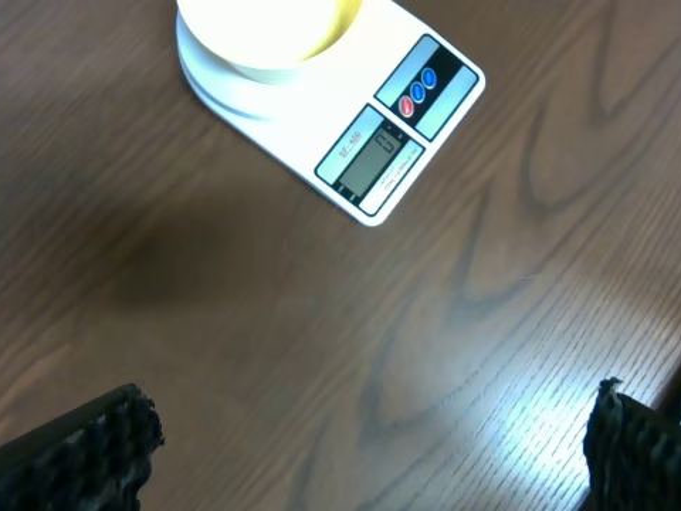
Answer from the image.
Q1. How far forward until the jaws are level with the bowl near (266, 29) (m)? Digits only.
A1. 0.280

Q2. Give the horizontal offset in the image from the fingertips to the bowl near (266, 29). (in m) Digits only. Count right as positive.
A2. -0.076

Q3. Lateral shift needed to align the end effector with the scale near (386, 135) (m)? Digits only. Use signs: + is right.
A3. 0.007

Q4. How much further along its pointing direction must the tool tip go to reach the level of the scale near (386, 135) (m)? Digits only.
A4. 0.279

